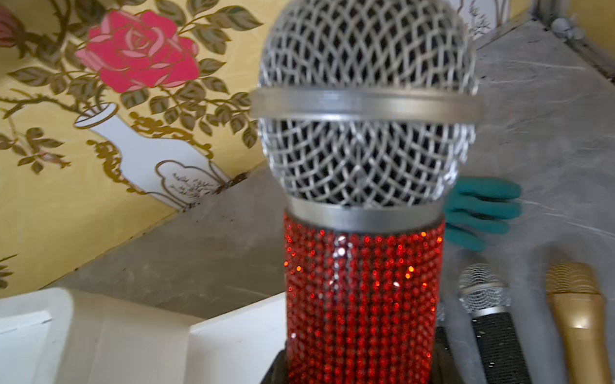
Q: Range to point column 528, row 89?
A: 413 mm
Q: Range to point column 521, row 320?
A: 314 mm
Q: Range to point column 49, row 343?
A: 224 mm
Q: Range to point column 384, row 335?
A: 68 mm
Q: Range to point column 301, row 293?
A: 75 mm
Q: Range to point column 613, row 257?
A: 295 mm
